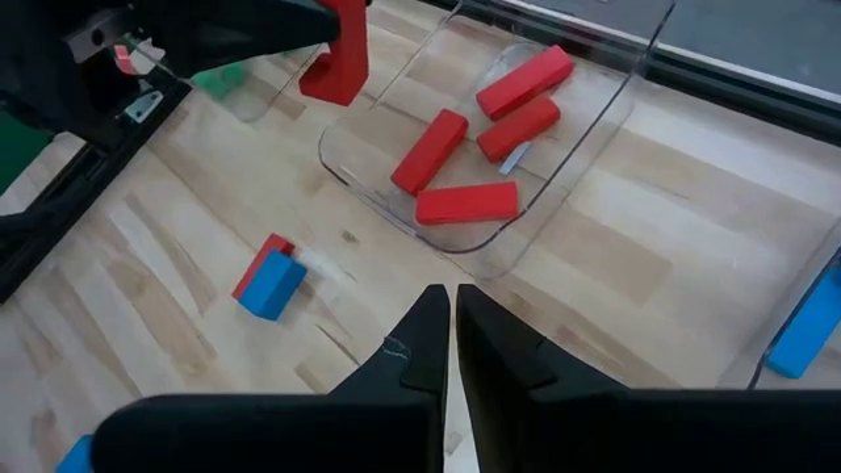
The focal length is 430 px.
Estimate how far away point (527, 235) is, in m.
0.368
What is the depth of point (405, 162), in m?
0.414
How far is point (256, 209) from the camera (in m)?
0.478
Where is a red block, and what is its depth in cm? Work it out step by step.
Position in the image: (547, 67)
Edge pixels: (483, 109), (567, 56)
Span in the image = sqrt((567 - 483)^2 + (109 - 56)^2) = 99 px
Real span: about 9.1 cm
Distance from the camera = focal length * real span / span in the image = 430 * 9.1 / 99 = 39.5 cm
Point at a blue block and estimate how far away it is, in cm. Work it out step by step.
Position in the image: (279, 276)
Edge pixels: (254, 314), (289, 259)
Span in the image = sqrt((289 - 254)^2 + (314 - 259)^2) = 65 px
Real span: about 6.0 cm
Distance from the camera = focal length * real span / span in the image = 430 * 6.0 / 65 = 39.7 cm
